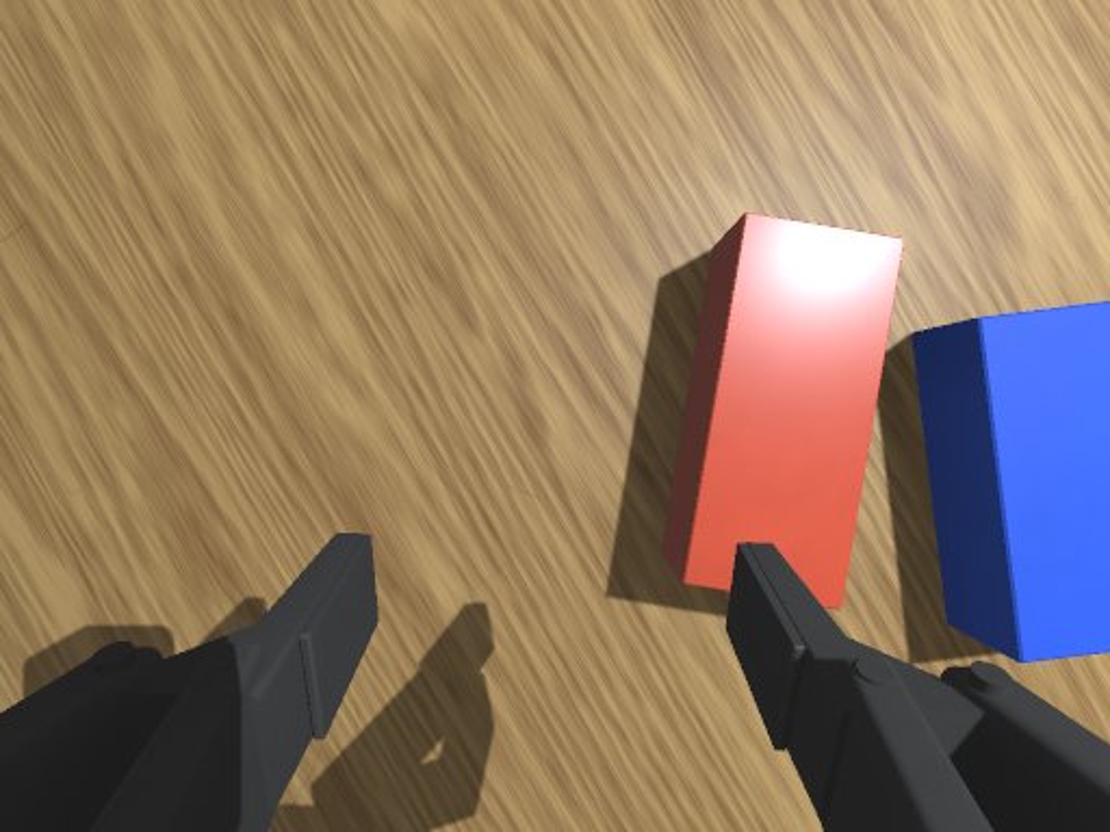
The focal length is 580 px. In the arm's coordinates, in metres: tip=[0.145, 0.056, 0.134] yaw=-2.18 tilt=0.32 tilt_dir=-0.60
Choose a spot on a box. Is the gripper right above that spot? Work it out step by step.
Box: pixel (1022, 477)
Where the gripper would land: (555, 496)
Offset right in the image ≈ 0.157 m
Offset up in the image ≈ 0.016 m
Image right, in the arm's axes = (cos(yaw), sin(yaw)) = (cos(-2.18), sin(-2.18)) = (-0.572, -0.820)
Image up, in the arm's axes = (-sin(yaw), cos(yaw)) = (0.820, -0.572)
Move = offset right * image right + offset up * image up = 0.157 * (-0.572, -0.820) + 0.016 * (0.820, -0.572) = (-0.077, -0.138) m
Target = tip + move = (0.145, 0.056) + (-0.077, -0.138) = (0.068, -0.082) m
Distance to move = sqrt((-0.077)^2 + (-0.138)^2) = 0.158 m
Lined up (within 0.02 m)? 0.158 >= 0.02, so no
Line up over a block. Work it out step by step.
Block: pixel (781, 399)
Where the gripper would land: (555, 496)
Offset right in the image ≈ 0.075 m
Offset up in the image ≈ 0.040 m
Image right, in the arm's axes = (cos(yaw), sin(yaw)) = (cos(-2.18), sin(-2.18)) = (-0.572, -0.820)
Image up, in the arm's axes = (-sin(yaw), cos(yaw)) = (0.820, -0.572)
Move = offset right * image right + offset up * image up = 0.075 * (-0.572, -0.820) + 0.040 * (0.820, -0.572) = (-0.010, -0.084) m
Target = tip + move = (0.145, 0.056) + (-0.010, -0.084) = (0.135, -0.028) m
Distance to move = sqrt((-0.010)^2 + (-0.084)^2) = 0.085 m
Lined up before the move (within 0.02 m)? 0.085 >= 0.02, so no
